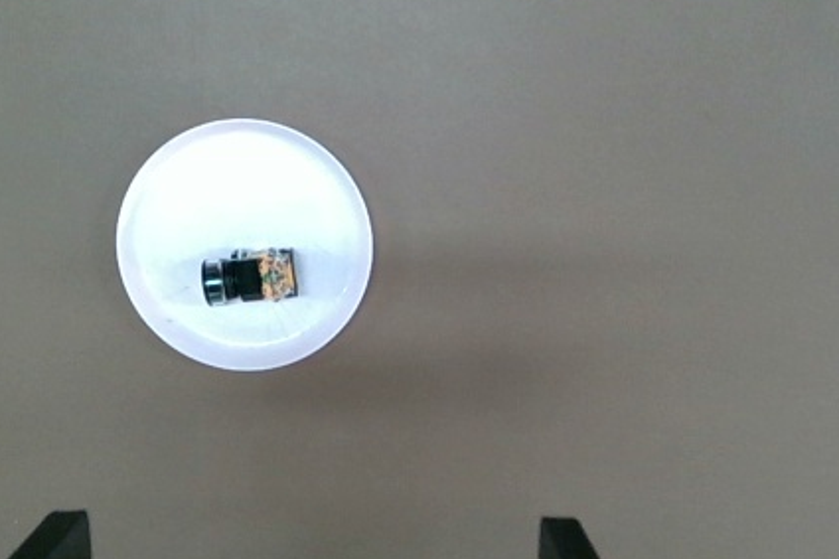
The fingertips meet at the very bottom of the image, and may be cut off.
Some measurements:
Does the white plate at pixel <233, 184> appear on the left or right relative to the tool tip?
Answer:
Left.
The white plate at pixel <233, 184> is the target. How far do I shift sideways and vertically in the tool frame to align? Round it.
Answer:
0.09 m to the left / 0.07 m up.
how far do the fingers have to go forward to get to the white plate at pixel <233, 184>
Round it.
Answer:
0.41 m.
